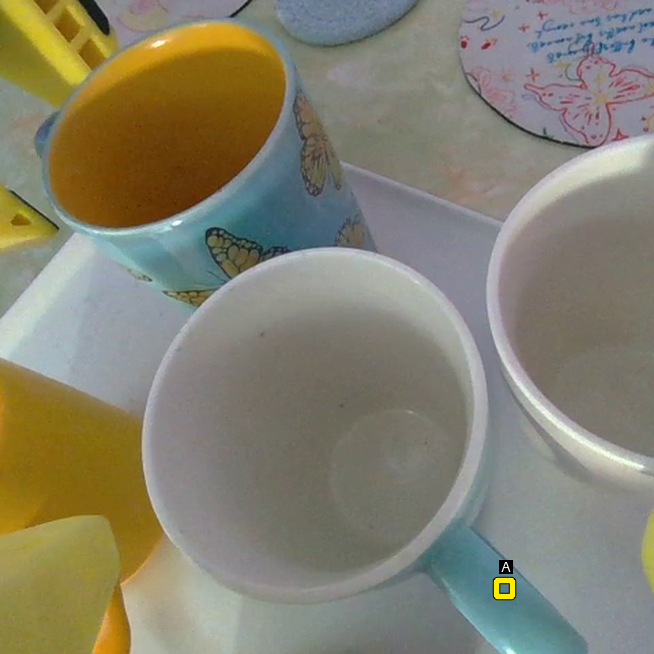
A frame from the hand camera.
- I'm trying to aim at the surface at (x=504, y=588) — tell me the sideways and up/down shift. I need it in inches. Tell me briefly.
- 1.0 in to the right and 0.8 in down, roughly.
